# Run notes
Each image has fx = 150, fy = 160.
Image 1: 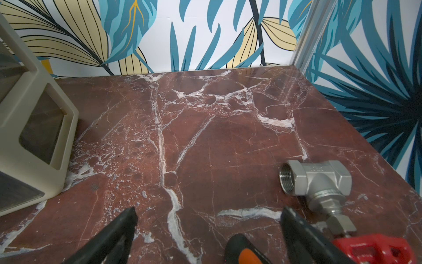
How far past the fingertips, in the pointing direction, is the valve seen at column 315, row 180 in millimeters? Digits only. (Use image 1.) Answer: 60
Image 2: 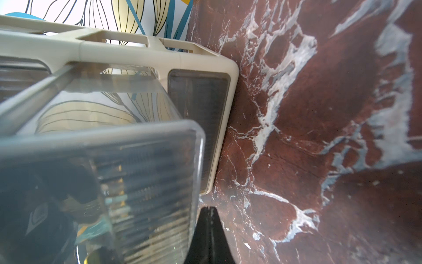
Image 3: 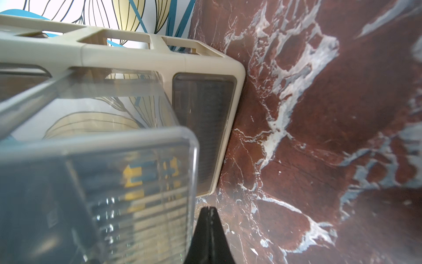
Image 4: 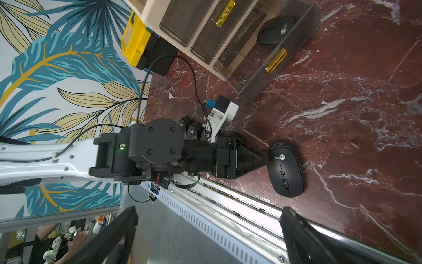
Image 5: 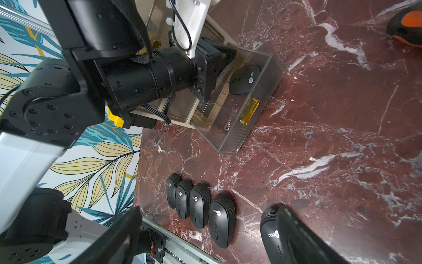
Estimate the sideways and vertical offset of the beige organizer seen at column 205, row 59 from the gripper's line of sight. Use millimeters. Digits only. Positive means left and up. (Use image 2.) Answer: [+3, +80]
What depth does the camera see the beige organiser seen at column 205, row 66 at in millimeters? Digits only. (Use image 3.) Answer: 139
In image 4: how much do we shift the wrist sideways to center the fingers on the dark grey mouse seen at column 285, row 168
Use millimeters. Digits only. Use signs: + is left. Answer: -142
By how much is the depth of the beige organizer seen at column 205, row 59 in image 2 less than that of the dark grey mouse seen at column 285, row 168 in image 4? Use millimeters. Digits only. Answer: 129
